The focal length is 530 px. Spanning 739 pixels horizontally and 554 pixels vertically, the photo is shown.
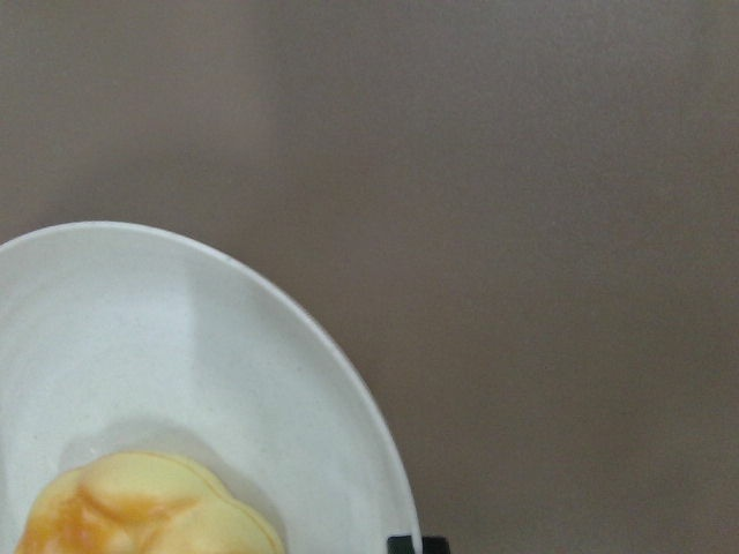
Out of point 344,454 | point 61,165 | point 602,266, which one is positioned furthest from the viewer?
point 61,165

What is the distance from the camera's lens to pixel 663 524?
0.207m

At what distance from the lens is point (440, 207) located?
21.7 cm

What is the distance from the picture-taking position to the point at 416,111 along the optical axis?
0.712 feet

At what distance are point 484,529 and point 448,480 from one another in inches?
0.95

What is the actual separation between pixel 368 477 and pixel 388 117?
13.9 cm

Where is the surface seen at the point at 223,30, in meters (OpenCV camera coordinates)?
(-0.064, -0.106, 0.231)

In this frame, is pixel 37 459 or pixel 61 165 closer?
pixel 37 459

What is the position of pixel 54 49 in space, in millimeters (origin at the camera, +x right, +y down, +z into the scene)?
(-148, -106, 248)

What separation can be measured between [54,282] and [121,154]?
8.4 centimetres

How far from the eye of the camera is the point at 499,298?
21.4cm

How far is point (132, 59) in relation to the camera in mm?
241

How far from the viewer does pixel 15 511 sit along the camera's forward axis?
19.8 centimetres

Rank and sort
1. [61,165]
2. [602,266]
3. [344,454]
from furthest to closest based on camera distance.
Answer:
1. [61,165]
2. [602,266]
3. [344,454]

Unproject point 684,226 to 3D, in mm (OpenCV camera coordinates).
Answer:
(117, -18, 200)

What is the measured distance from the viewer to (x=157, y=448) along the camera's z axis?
0.625ft

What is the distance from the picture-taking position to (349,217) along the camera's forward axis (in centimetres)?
22.4

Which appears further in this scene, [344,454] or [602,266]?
[602,266]

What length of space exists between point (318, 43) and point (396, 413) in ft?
0.519

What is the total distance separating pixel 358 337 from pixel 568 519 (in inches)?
4.36

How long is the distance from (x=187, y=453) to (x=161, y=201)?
11.4 centimetres

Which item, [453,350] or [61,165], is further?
[61,165]

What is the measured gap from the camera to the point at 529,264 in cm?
21.2
